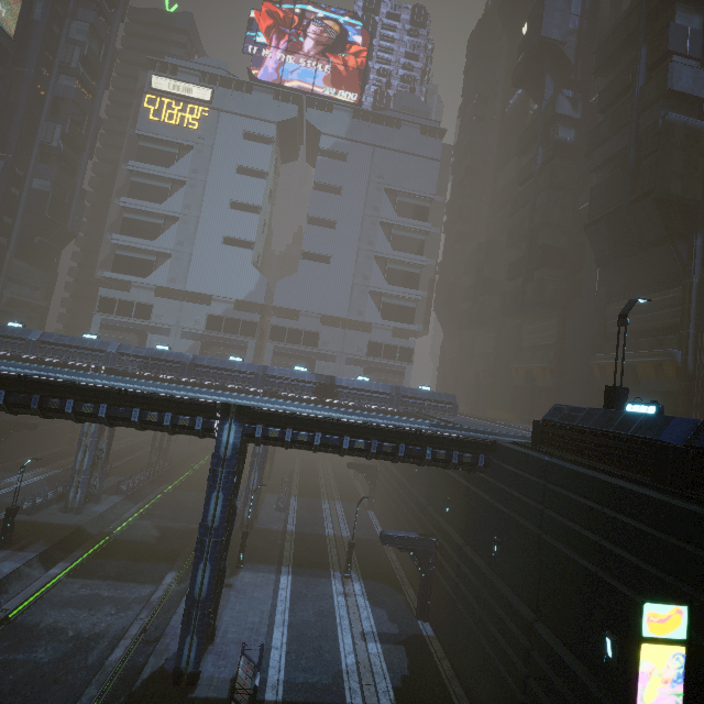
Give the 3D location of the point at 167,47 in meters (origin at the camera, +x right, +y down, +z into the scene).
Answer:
(-37.43, -61.78, 71.50)

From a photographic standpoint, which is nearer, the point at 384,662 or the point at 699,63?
the point at 384,662

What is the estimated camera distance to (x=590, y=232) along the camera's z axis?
29703mm

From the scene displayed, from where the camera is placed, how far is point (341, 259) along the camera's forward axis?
5816 cm

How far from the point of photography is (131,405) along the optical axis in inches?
624

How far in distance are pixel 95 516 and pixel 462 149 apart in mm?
73740

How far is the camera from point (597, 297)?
105 ft

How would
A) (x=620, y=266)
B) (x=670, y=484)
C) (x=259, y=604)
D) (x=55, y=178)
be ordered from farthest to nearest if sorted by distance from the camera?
(x=55, y=178) → (x=620, y=266) → (x=259, y=604) → (x=670, y=484)

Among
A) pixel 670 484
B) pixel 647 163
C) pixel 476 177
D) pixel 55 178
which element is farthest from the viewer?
pixel 476 177

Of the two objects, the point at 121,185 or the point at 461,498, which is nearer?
the point at 461,498

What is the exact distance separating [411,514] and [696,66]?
37.8m

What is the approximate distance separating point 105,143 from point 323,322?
57.0 metres

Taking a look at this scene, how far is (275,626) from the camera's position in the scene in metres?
19.2

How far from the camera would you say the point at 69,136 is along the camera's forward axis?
50.1m

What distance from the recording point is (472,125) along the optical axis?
6228cm

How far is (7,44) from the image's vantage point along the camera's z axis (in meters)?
45.4

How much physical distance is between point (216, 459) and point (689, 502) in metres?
16.0

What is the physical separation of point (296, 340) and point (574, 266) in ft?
126

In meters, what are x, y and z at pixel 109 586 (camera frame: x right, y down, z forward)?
(-15.14, 14.66, 21.97)

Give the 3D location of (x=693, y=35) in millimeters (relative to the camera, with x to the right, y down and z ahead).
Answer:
(24788, -22952, 25547)

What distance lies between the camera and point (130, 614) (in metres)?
19.9

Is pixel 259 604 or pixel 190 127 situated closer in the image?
pixel 259 604

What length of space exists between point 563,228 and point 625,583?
35.9m
